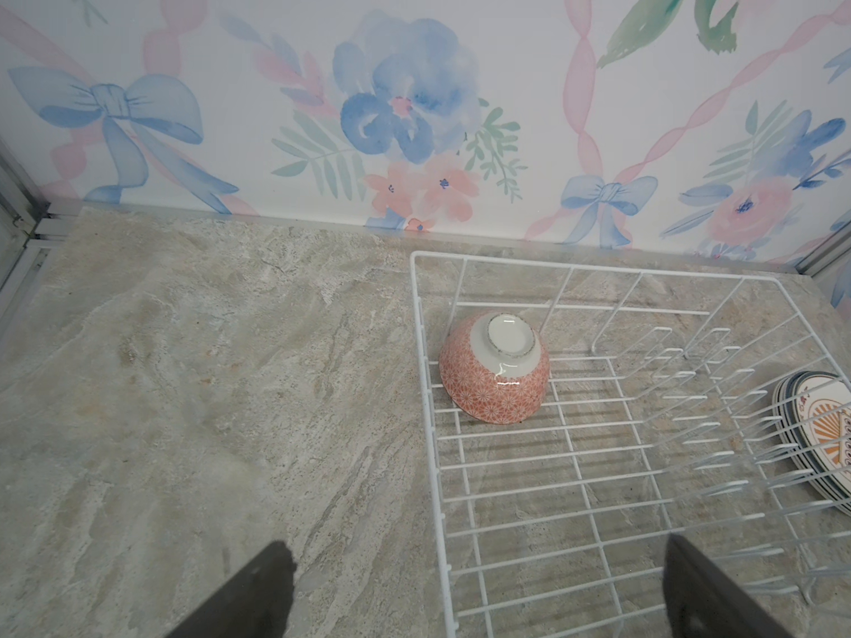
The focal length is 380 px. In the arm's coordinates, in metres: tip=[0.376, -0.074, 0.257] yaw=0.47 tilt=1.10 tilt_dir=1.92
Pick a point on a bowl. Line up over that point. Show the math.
Bowl: pixel (494, 373)
Where the gripper would land: (393, 610)
Gap right in the image ≈ 0.067 m
Gap up in the image ≈ 0.162 m
Image right, in the arm's axes = (cos(yaw), sin(yaw)) = (cos(0.47), sin(0.47)) = (0.892, 0.453)
Image up, in the arm's axes = (-sin(yaw), cos(yaw)) = (-0.453, 0.892)
Move = gap right × image right + gap up × image up = 0.067 × (0.892, 0.453) + 0.162 × (-0.453, 0.892) = (-0.014, 0.175) m
Goal = tip + move = (0.376, -0.074) + (-0.014, 0.175) = (0.362, 0.101) m
Length of the move = √((-0.014)² + 0.175²) = 0.176 m
Already lined up (within 0.02 m)? 0.176 ≥ 0.02, so no
